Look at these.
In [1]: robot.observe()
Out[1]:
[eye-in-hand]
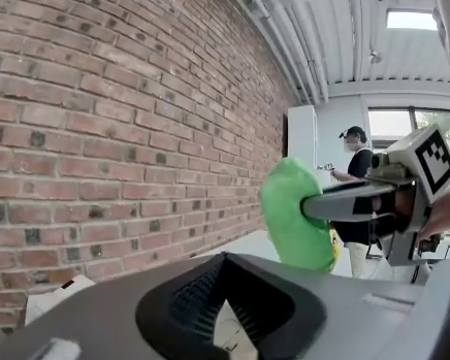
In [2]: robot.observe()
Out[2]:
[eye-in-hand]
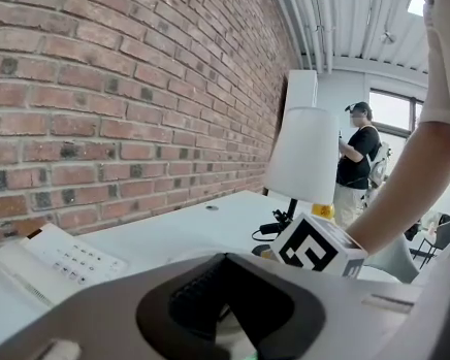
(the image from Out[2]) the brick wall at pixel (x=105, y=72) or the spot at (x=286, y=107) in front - the brick wall at pixel (x=105, y=72)
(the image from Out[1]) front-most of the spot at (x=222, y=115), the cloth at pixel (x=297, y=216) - the cloth at pixel (x=297, y=216)
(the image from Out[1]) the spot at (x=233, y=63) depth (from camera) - 32.8 inches
